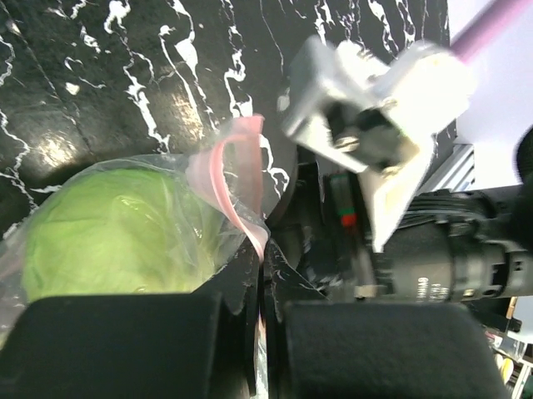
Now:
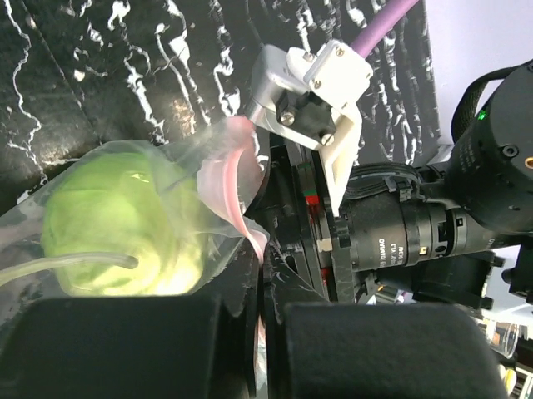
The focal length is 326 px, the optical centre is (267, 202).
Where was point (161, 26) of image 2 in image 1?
[166, 28]
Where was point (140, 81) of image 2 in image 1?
[142, 91]
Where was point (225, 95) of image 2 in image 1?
[236, 103]
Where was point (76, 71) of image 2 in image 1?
[68, 84]
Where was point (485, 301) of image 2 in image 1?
[512, 322]
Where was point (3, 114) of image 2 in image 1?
out of view
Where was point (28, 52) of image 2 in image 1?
[12, 64]
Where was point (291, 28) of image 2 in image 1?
[309, 25]
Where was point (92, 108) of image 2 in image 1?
[88, 125]
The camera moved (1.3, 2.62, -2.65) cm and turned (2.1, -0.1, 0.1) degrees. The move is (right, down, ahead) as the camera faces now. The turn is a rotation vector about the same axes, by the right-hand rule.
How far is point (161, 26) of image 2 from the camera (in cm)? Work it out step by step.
Same point in image 1: (166, 28)
Lens distortion: small
With the camera's turn undone = (166, 28) rotated by (-2.1, 0.1, -0.1) degrees = (168, 43)
Shift in y = 43 - 26 = 17 px
Pixels from centre = 43 - 202 = -159 px
Depth = (focal length * move down - pixels from centre * move ahead) / shift = (326 * 2.62 - (-159) * (-2.65)) / 17 = (854.12 - 421.35) / 17 = 432.77 / 17 = 25.5 cm
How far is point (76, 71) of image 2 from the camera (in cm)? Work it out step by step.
Same point in image 1: (68, 84)
Lens distortion: small
With the camera's turn undone = (68, 84) rotated by (-2.1, 0.1, -0.1) degrees = (71, 98)
Shift in y = 98 - 71 = 27 px
Pixels from centre = 98 - 202 = -104 px
Depth = (focal length * move down - pixels from centre * move ahead) / shift = (326 * 2.62 - (-104) * (-2.65)) / 27 = (854.12 - 275.6) / 27 = 578.52 / 27 = 21.4 cm
